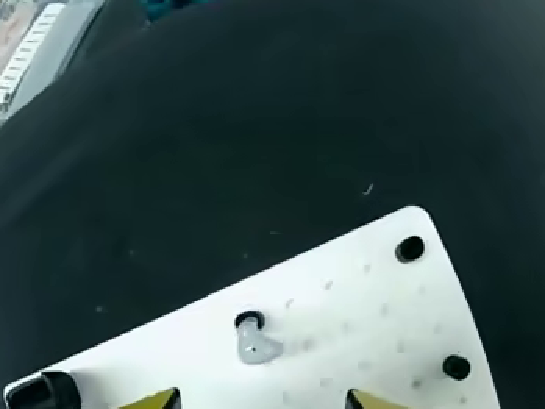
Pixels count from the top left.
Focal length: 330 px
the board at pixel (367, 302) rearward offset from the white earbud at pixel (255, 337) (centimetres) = 3
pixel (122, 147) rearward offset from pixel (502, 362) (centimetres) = 7
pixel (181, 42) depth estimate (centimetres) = 22
